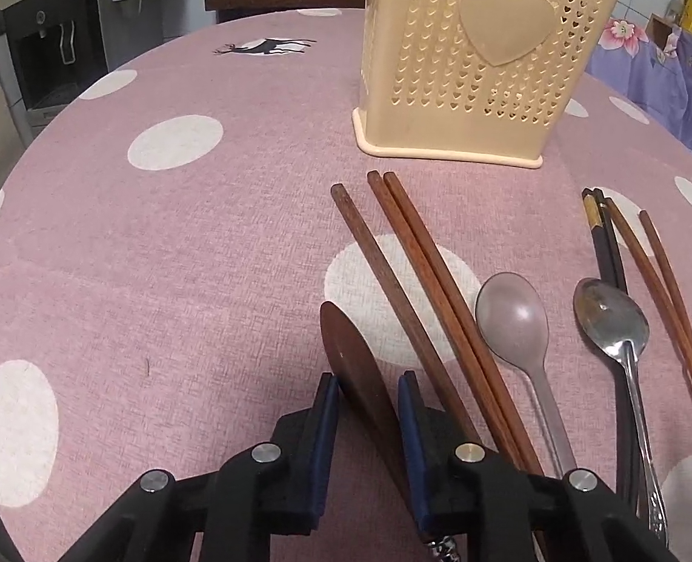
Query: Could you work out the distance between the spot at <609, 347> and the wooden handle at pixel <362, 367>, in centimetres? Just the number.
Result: 11.2
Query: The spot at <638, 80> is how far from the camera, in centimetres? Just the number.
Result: 53.3
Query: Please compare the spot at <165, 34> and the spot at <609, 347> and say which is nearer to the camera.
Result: spot at <609, 347>
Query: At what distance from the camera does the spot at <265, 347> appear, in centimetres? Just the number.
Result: 13.9
